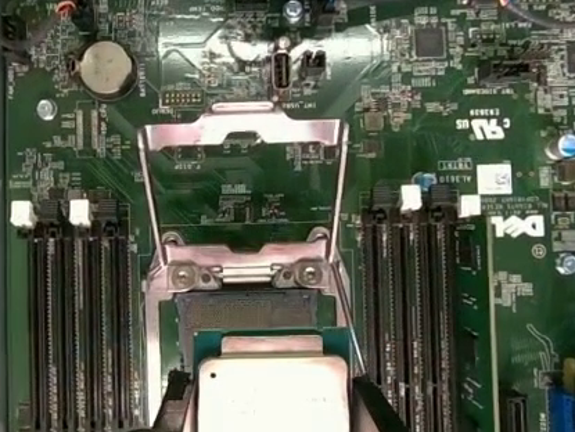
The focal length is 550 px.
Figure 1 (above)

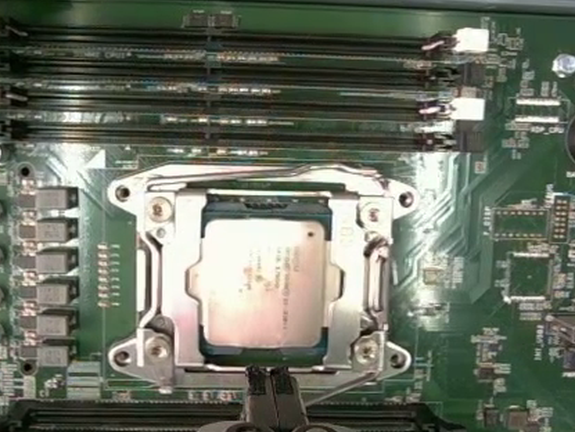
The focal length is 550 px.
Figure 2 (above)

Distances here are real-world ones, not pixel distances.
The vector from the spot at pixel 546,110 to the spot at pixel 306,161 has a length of 8.4 centimetres.
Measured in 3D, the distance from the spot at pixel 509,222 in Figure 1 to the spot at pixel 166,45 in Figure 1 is 14.8 centimetres.
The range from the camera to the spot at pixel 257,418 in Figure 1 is 15.0 centimetres.
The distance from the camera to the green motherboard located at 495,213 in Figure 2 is 19.5 centimetres.
